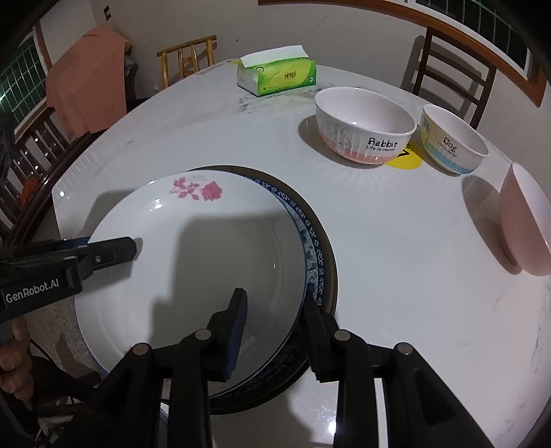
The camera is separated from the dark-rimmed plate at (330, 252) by 14.0 centimetres.
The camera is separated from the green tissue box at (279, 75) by 29.3 centimetres.
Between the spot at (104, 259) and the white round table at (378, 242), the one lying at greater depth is the white round table at (378, 242).
